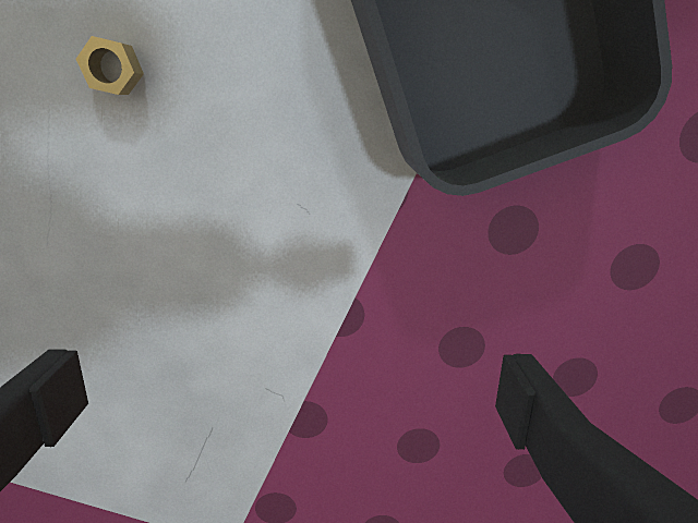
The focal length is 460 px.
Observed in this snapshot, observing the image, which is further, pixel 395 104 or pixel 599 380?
pixel 599 380

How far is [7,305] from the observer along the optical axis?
7.33 inches

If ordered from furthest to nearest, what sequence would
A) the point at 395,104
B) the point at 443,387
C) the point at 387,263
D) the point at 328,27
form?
the point at 443,387 → the point at 387,263 → the point at 328,27 → the point at 395,104

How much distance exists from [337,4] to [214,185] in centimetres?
7.6

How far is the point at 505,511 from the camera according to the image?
232mm

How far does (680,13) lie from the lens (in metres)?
0.158

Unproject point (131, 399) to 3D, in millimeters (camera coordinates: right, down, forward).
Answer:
(-96, 61, 203)

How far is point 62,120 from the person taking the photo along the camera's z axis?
16.3cm

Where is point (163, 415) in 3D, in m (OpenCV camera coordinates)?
(-0.083, 0.069, 0.206)

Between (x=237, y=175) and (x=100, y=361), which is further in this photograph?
(x=100, y=361)

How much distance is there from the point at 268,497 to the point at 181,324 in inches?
3.91

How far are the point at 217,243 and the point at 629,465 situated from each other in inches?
5.89

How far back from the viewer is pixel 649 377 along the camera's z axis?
0.208 meters

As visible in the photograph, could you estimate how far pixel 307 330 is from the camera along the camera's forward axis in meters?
0.194

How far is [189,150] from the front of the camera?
0.551ft

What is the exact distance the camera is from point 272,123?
0.166 metres

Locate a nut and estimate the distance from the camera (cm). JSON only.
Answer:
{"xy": [94, 68], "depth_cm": 15.3}

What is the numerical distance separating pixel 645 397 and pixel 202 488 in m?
0.211
